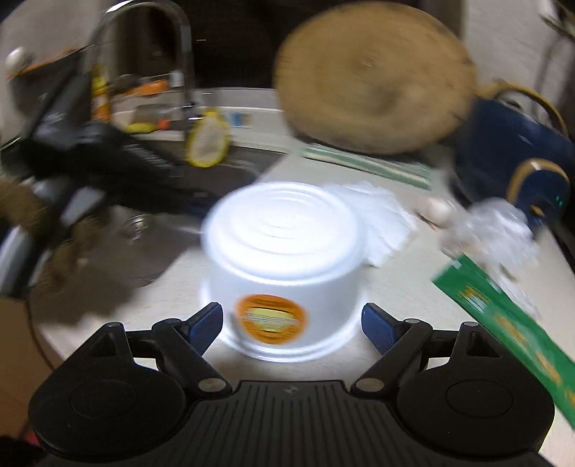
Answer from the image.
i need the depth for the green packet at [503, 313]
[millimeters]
About 187 millimeters from the camera.
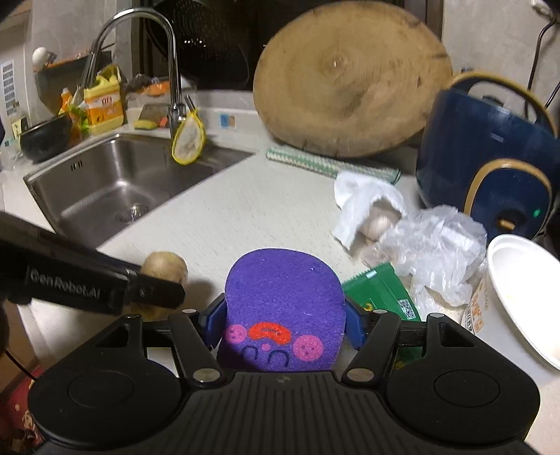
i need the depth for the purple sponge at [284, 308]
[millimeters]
About 119 millimeters from the camera.
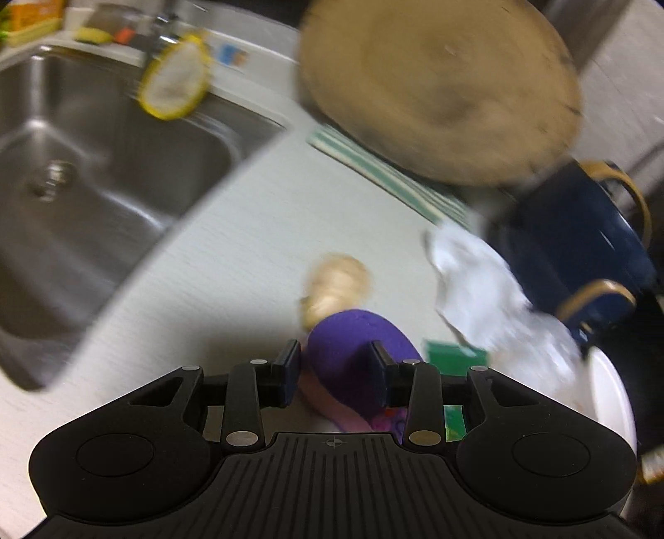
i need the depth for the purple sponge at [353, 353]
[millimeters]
About 137 millimeters from the camera.
